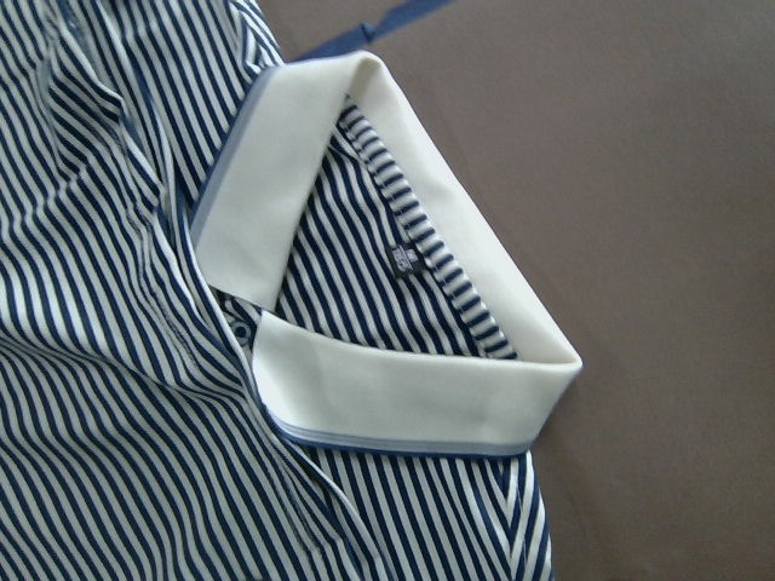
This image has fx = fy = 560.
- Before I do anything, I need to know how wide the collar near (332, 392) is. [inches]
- Approximately 4.3 inches.
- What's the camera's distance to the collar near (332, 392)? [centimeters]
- Approximately 22.8 centimeters.
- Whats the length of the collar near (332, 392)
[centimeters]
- Approximately 16.9 centimeters.
